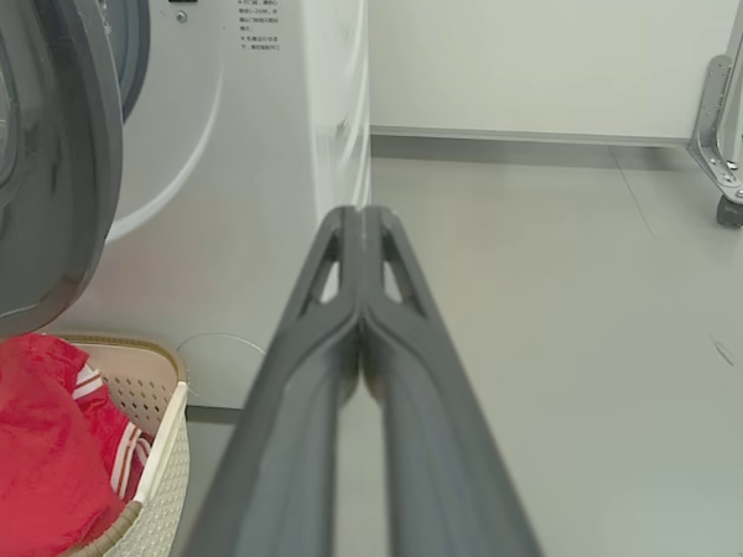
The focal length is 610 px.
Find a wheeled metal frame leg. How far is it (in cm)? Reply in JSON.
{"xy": [736, 202], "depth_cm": 94.5}
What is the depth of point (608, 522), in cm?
56.3
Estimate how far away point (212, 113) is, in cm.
48.5
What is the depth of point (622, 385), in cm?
70.6
